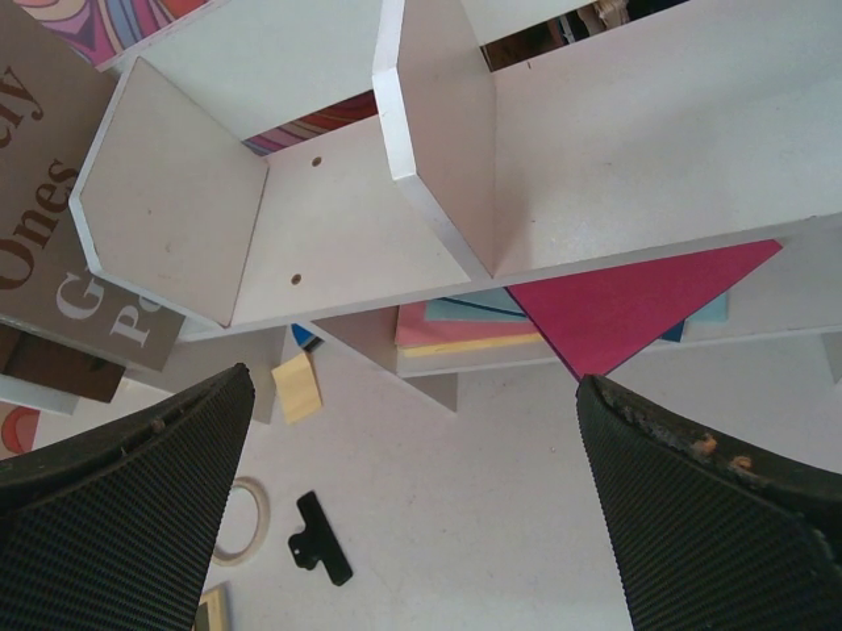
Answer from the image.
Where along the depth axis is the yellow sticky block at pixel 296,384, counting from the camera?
Around 62.5 centimetres.
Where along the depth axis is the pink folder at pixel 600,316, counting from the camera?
Around 35.2 centimetres.
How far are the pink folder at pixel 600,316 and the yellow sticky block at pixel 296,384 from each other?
Around 39.3 centimetres.
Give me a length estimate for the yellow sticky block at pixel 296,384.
Around 7.4 centimetres.
